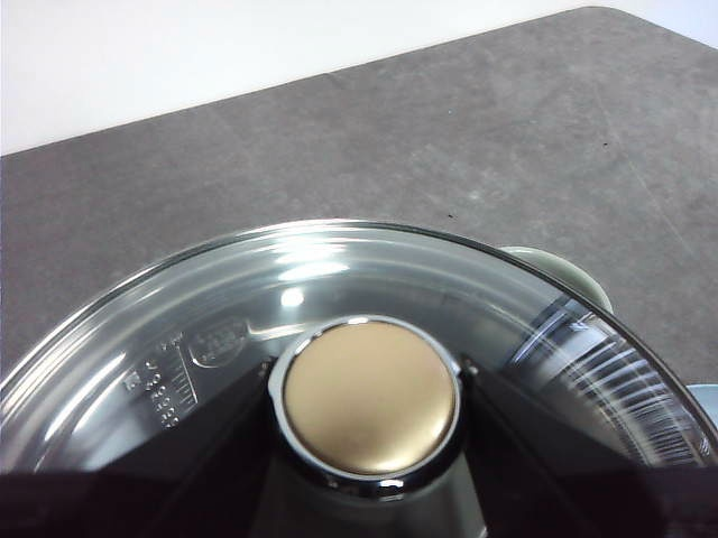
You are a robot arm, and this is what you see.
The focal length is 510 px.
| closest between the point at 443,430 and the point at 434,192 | the point at 443,430 |
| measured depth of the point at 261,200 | 464 millimeters |
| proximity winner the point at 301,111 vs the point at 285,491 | the point at 285,491 |
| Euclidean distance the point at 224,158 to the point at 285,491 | 447 millimeters |
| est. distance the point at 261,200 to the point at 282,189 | 23 millimeters |
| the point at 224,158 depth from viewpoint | 507 millimeters |
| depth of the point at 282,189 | 476 millimeters |
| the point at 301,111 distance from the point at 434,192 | 198 millimeters |
